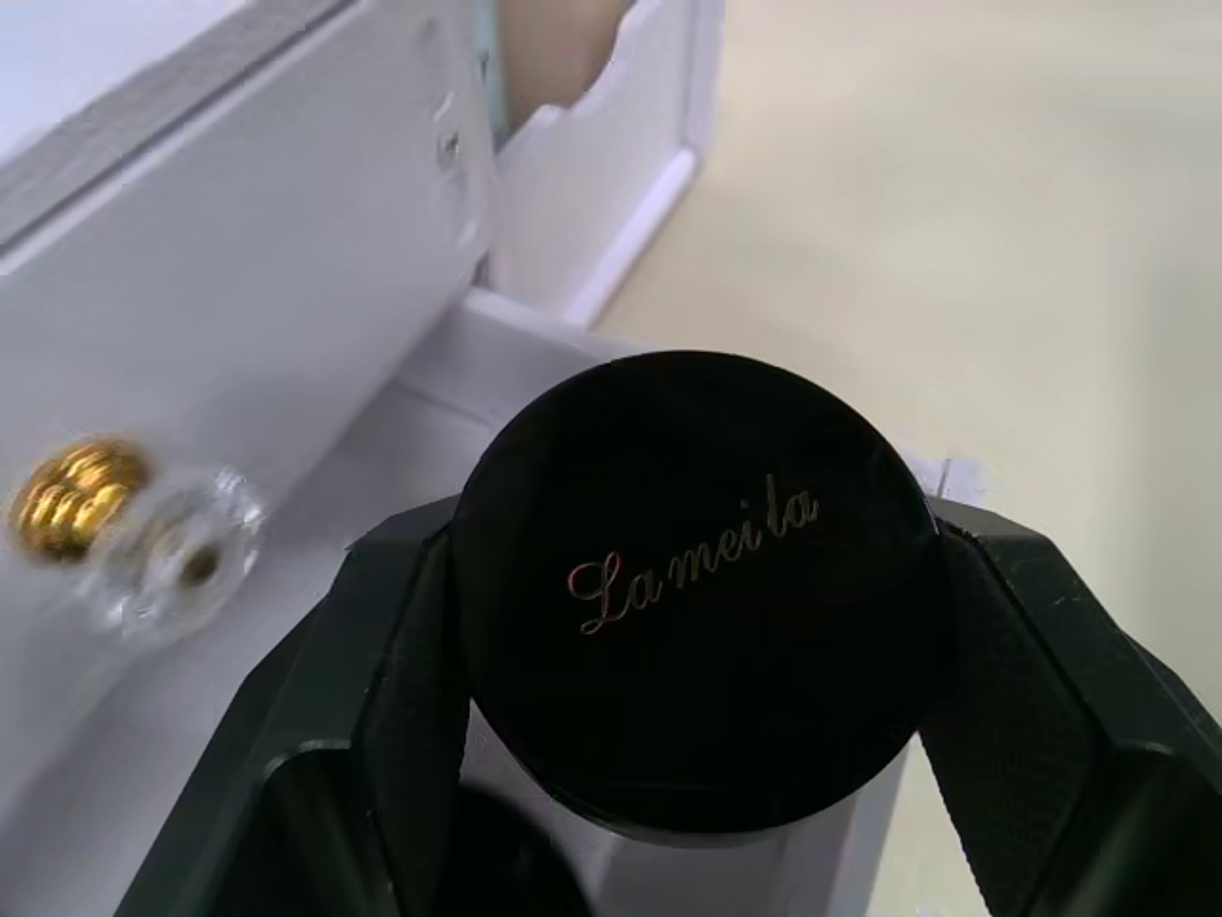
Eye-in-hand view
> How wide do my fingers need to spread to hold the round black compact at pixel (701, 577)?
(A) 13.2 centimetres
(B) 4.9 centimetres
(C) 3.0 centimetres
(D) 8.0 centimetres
(B) 4.9 centimetres
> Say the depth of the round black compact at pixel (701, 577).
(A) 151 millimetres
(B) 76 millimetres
(B) 76 millimetres
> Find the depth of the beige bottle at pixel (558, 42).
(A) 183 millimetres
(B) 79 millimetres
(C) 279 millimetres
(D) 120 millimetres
(A) 183 millimetres
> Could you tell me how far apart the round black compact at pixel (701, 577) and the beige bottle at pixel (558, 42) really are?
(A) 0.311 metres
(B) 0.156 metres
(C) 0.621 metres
(B) 0.156 metres
